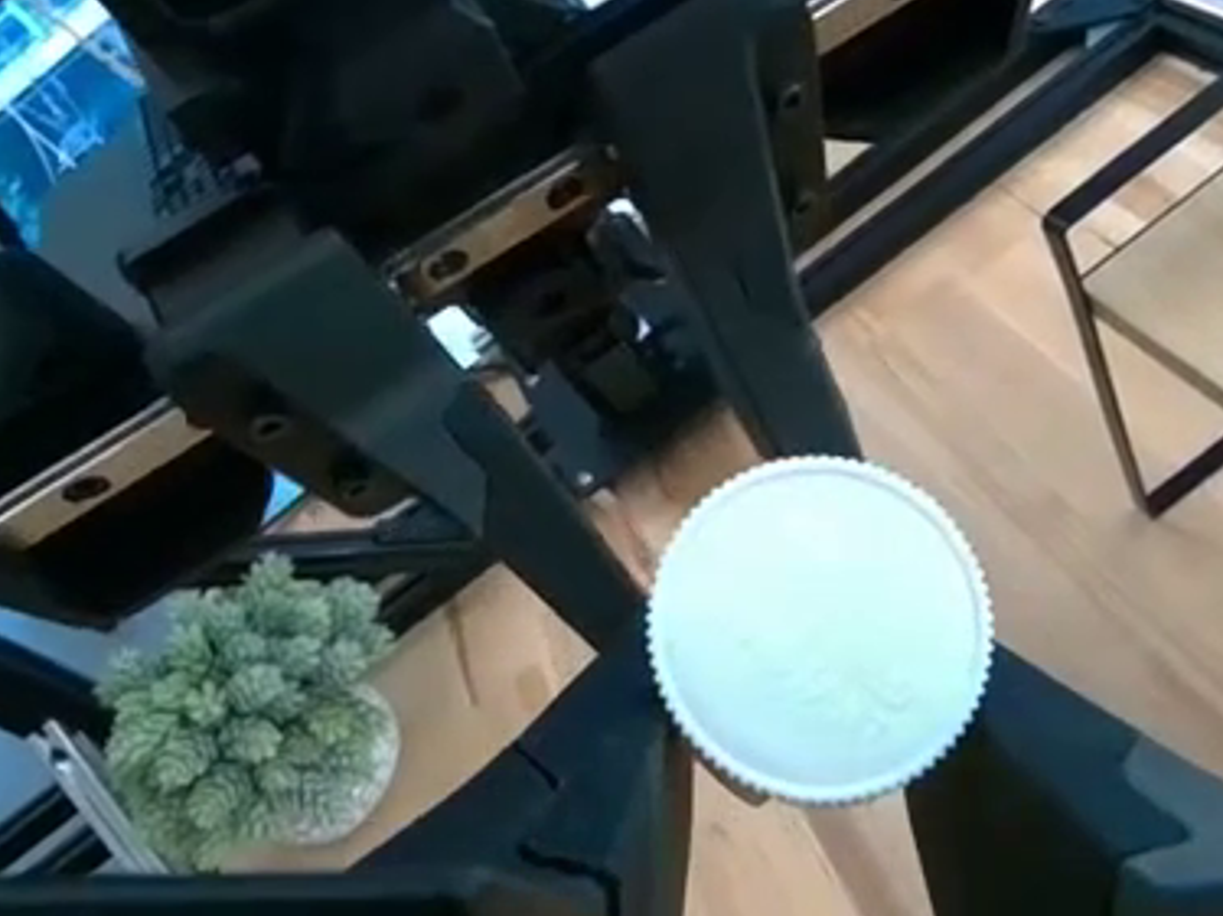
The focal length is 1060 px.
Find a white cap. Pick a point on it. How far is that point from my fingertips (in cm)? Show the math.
Where the fingertips would meet: pixel (804, 650), depth ≈ 10.9 cm
White cap: pixel (823, 611), depth ≈ 7.9 cm
Forward = object depth − fingertip depth = 7.9 − 10.9 = -3.0 cm
Right of the fingertips ≈ -0.2 cm
Down from the fingertips ≈ -0.8 cm
Total distance = √(forward² + right² + down²) = √((-3.0)² + (-0.2)² + (-0.8)²) = 3.1 cm
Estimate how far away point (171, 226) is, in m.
0.132
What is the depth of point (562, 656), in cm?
57.5
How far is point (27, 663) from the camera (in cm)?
56.2
